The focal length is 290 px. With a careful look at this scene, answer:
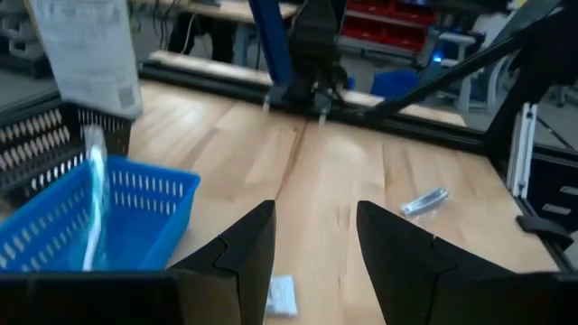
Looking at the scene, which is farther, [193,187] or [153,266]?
[193,187]

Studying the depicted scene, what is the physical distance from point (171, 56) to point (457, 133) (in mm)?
656

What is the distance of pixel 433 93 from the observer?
0.495 m

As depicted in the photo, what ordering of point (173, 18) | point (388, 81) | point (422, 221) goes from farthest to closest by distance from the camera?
point (388, 81)
point (173, 18)
point (422, 221)

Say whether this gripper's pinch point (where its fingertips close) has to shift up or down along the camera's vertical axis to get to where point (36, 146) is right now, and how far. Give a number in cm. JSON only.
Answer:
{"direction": "up", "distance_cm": 4.1}

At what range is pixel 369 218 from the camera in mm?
91

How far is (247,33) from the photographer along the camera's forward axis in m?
2.148

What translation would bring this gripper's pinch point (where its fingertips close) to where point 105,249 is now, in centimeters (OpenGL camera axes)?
(-16.4, -5.1, -13.0)

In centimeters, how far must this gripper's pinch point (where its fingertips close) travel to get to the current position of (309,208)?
24.5

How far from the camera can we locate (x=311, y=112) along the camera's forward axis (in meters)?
0.542

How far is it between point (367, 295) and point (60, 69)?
46.8cm

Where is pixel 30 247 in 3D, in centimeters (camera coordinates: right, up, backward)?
(-20.4, -6.5, -22.6)

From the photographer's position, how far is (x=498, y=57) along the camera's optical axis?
442 millimetres

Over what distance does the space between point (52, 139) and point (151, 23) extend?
14.002 feet

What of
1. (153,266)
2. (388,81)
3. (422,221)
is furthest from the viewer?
(388,81)

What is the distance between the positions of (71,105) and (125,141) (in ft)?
0.303

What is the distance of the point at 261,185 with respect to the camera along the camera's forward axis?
1.226ft

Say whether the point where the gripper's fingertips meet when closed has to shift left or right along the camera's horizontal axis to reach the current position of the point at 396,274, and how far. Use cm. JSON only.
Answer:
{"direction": "right", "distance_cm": 1.7}

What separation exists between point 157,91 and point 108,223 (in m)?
0.342

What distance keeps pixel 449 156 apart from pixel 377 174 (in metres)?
0.172

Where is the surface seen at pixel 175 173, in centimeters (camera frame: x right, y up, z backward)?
(-11.1, -0.8, -28.0)

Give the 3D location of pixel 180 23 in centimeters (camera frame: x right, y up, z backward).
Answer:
(-81.5, 103.6, -212.7)

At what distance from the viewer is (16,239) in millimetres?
215

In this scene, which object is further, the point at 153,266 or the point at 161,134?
the point at 161,134

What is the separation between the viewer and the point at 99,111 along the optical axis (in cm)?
36.5

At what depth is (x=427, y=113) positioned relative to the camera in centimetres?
65.1
